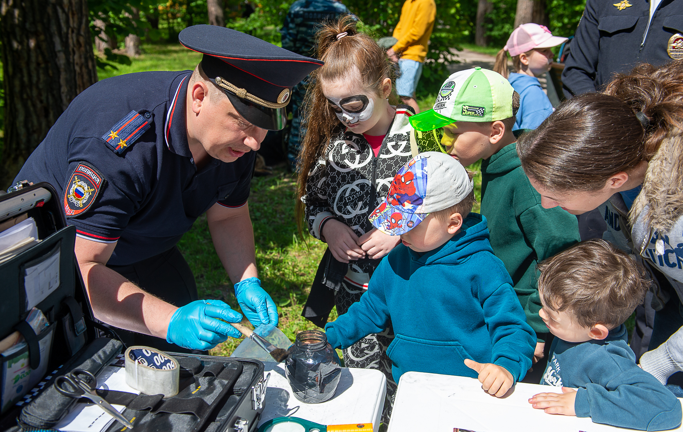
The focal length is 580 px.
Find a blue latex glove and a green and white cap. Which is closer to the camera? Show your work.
Blue latex glove: pixel (202, 325), depth ~ 110.3 cm
Green and white cap: pixel (469, 100), depth ~ 134.8 cm
Compare the depths: 110.3 < 134.8
Closer: blue latex glove
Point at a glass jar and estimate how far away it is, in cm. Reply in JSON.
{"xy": [313, 368], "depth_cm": 99.4}
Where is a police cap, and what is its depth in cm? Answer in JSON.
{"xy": [249, 71], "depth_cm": 114.8}
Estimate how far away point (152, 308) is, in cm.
117.9
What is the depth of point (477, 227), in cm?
116.3
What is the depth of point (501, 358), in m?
1.051
